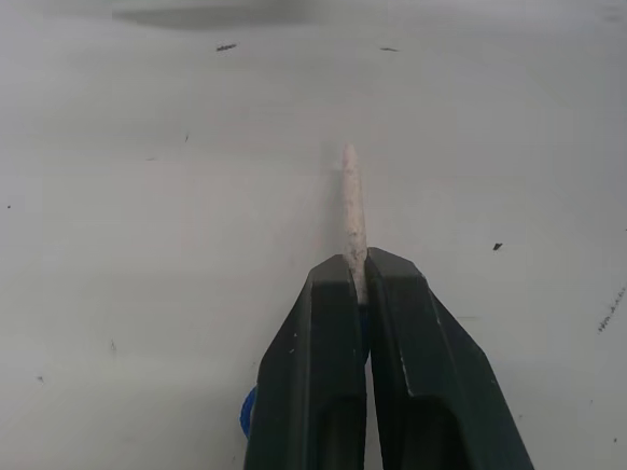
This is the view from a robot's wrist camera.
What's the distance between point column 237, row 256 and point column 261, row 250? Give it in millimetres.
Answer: 6 mm.
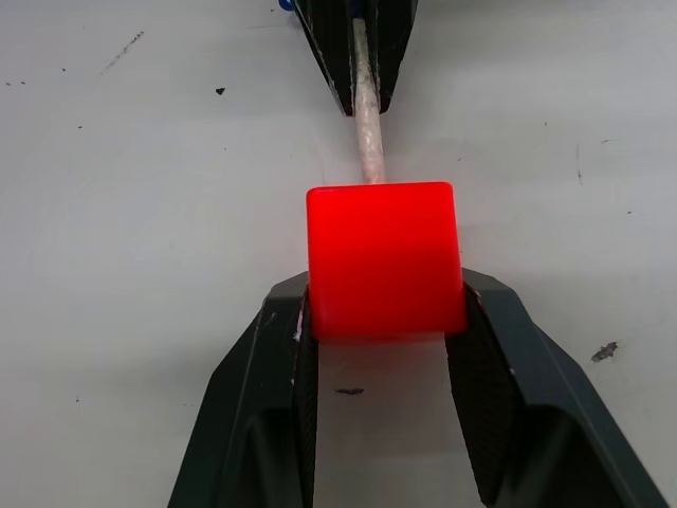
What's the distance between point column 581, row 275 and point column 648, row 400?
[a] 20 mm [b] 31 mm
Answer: b
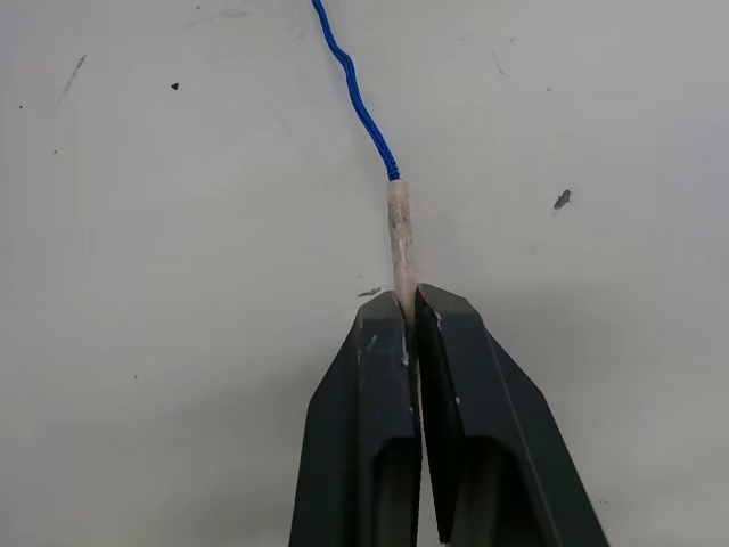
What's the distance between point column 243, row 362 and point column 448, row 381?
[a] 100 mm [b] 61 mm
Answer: b
